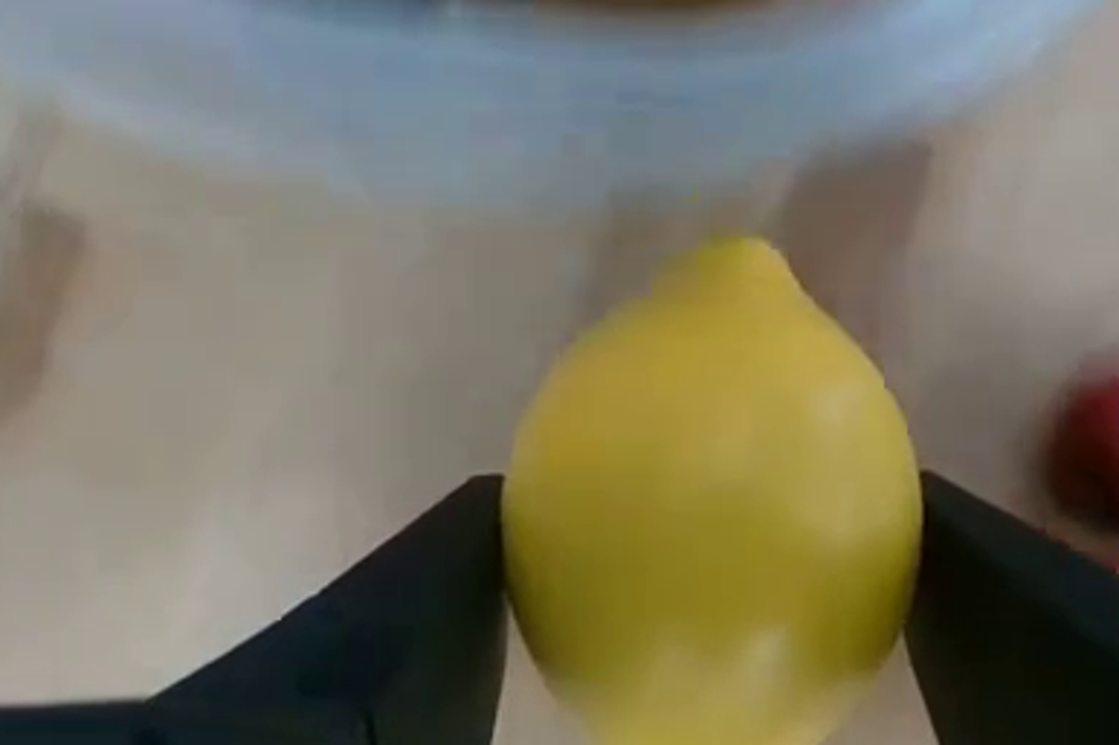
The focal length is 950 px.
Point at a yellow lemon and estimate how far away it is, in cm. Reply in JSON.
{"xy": [711, 529], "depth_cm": 8.0}
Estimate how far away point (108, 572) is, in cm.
12.4
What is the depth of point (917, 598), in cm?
9.4
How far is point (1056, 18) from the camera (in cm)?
12.5
